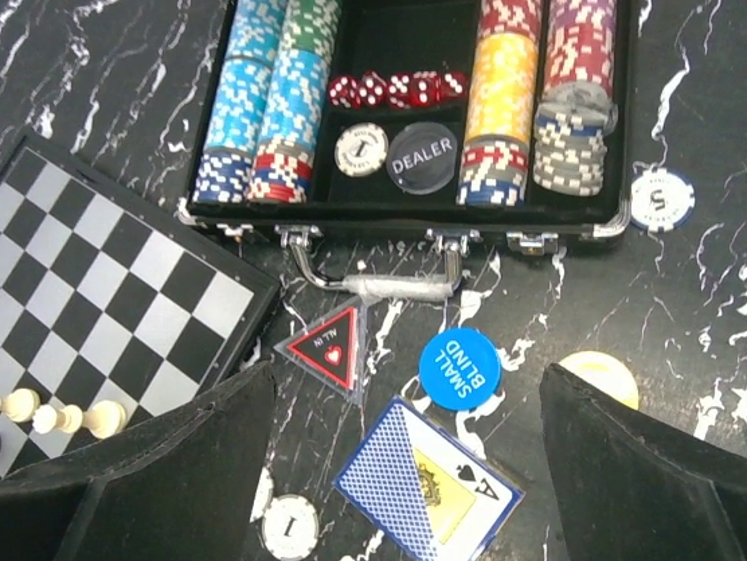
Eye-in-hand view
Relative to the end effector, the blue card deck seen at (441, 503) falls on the right.
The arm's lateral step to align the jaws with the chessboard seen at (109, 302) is 223 mm left.
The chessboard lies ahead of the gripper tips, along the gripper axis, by 174 mm.
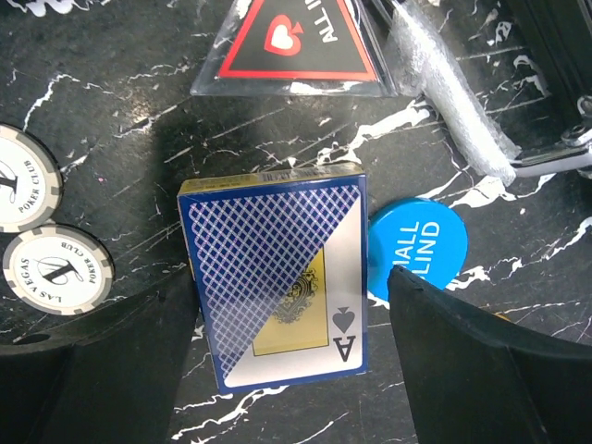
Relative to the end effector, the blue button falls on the right.
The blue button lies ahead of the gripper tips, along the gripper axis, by 16 mm.
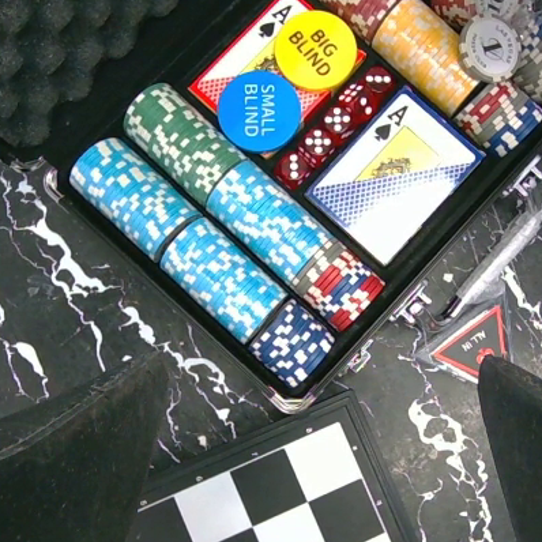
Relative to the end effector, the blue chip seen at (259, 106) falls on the left.
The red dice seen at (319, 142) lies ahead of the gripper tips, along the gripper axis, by 201 mm.
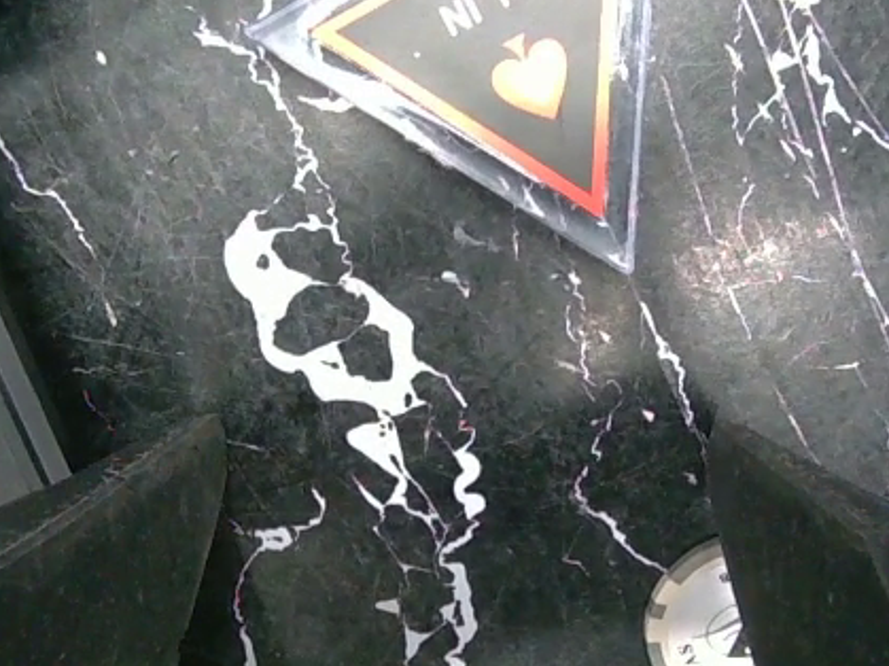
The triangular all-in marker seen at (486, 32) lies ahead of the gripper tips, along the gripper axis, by 36 mm.
